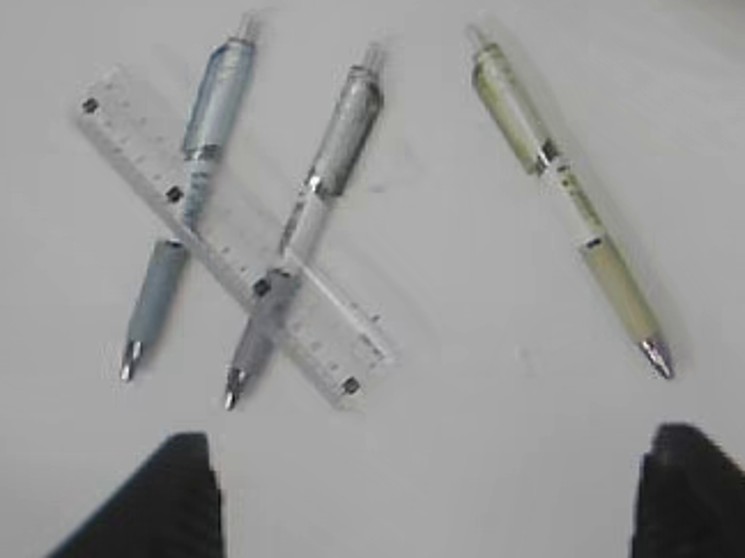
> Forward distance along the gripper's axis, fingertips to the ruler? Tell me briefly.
Close to 10.6 inches.
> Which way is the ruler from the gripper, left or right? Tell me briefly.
Left, I think.
